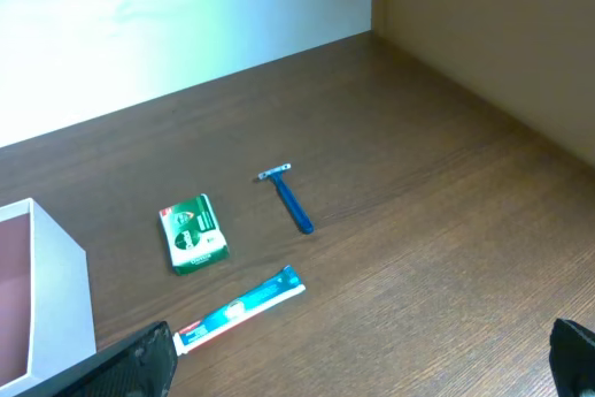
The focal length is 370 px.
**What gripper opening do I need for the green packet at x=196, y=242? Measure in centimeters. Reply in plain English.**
Around 5.5 cm, I'd say.

